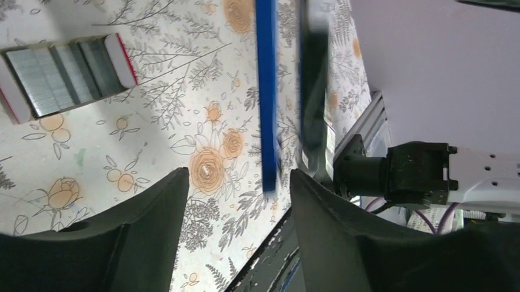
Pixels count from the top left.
**Right or left: which way to slide the gripper toward the red-and-white box sleeve at pixel 6,82? Reply in plain English.**
Left for the red-and-white box sleeve at pixel 6,82.

